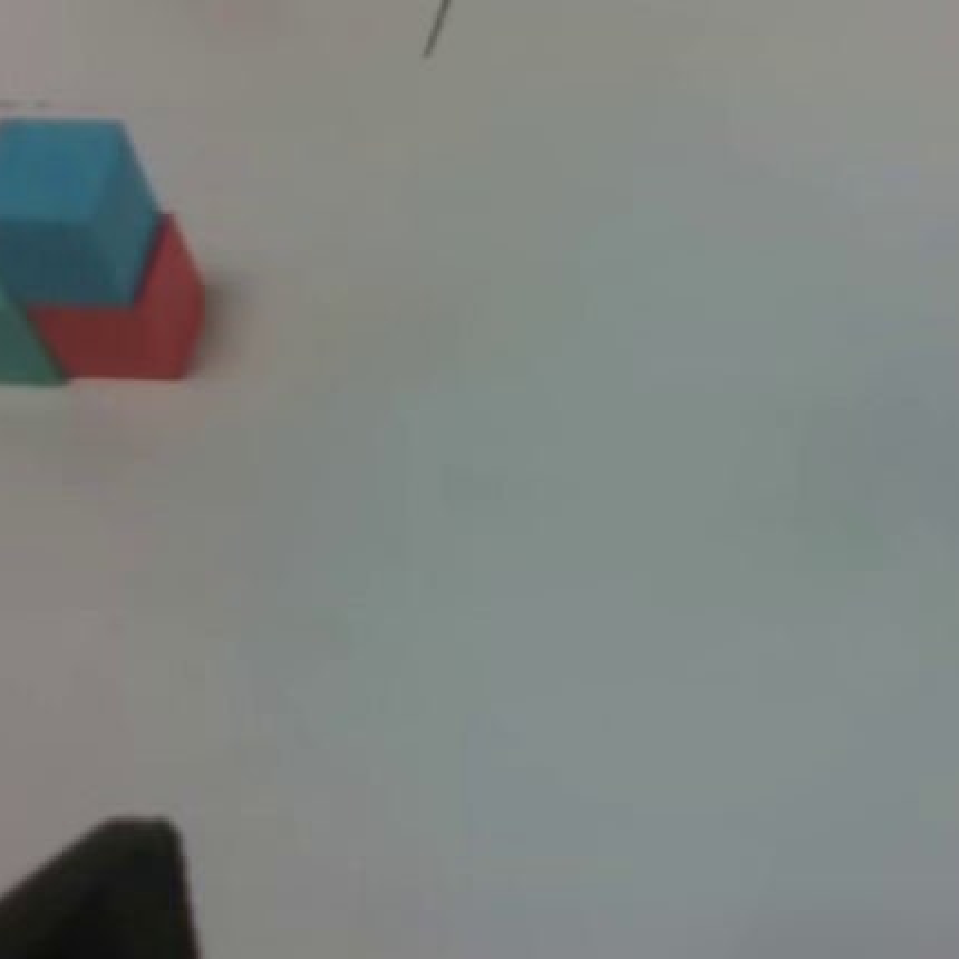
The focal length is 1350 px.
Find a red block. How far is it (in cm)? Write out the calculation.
Pixel: (146, 340)
Endpoints: (63, 369), (199, 279)
Size in the image = sqrt((199 - 63)^2 + (369 - 279)^2) = 163 px
True size ≈ 5.5 cm
Distance from the camera = focal length * true size / size in the image = 1350 * 5.5 / 163 = 45.6 cm
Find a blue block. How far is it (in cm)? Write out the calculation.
Pixel: (61, 210)
Endpoints: (61, 121), (61, 304)
Size in the image = 304 - 121 = 183 px
True size ≈ 5.8 cm
Distance from the camera = focal length * true size / size in the image = 1350 * 5.8 / 183 = 42.8 cm
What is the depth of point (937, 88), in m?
0.565
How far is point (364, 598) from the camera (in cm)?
41.5
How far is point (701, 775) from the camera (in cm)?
38.0
